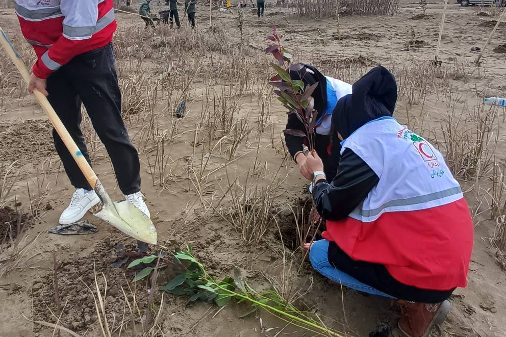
Find the distance between the shovel at [108, 208] and the camera. Use meters. No need to be exact.
Answer:
~2.0 metres.
Please report the distance between the lens and the man digging with shovel at [62, 29]. Use meters. No need to be exact.
Answer:
~1.9 metres.
Camera distance of the brown boot? Use meters. No need to be exact.
Answer:
~1.7 metres.
